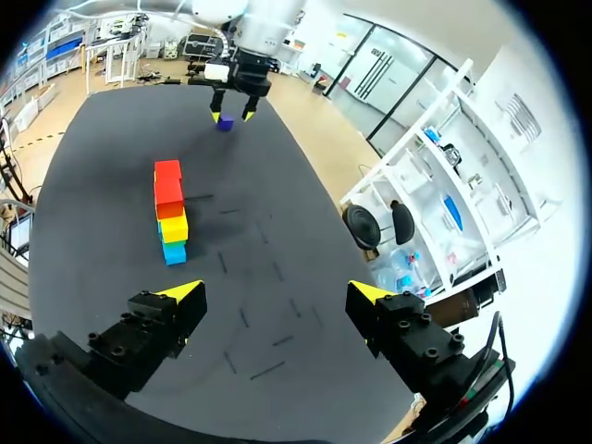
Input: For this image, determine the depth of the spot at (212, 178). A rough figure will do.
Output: 36 centimetres.
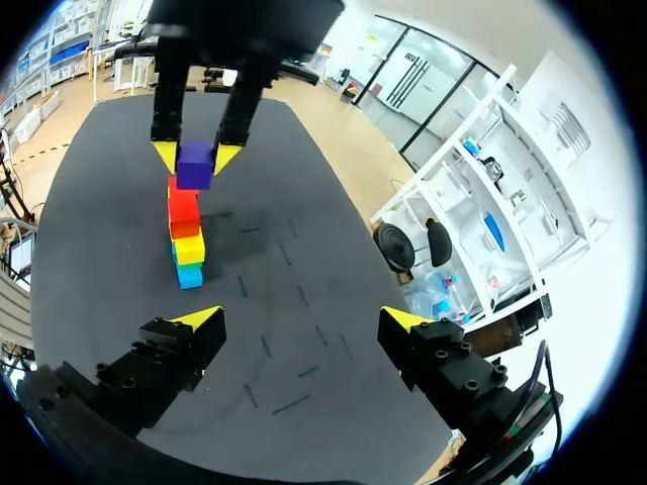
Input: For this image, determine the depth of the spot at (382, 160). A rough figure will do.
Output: 250 centimetres.
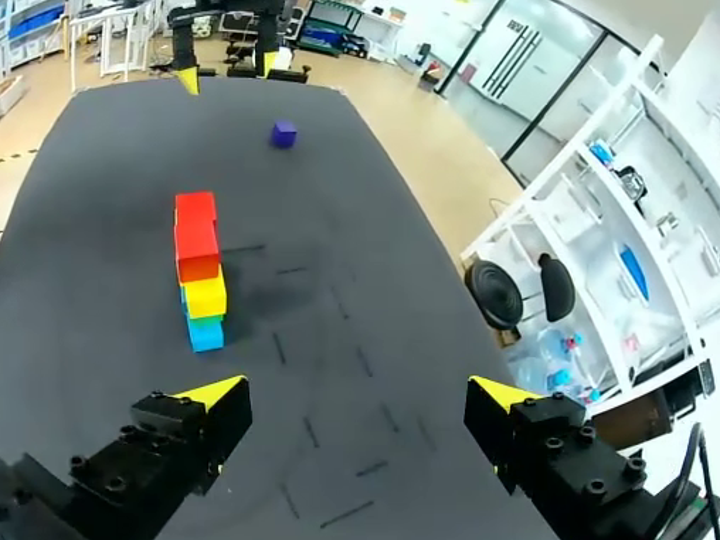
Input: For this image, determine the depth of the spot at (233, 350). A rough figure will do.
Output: 26 centimetres.
